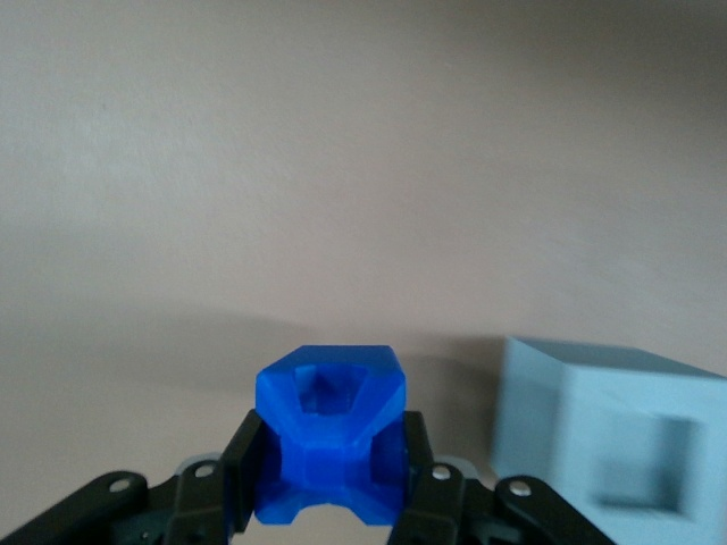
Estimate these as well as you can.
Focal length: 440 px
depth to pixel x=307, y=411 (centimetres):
14
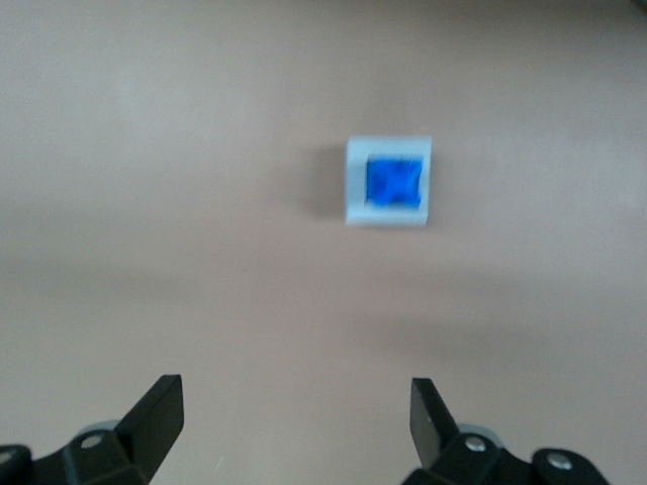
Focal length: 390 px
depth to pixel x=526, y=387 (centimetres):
56
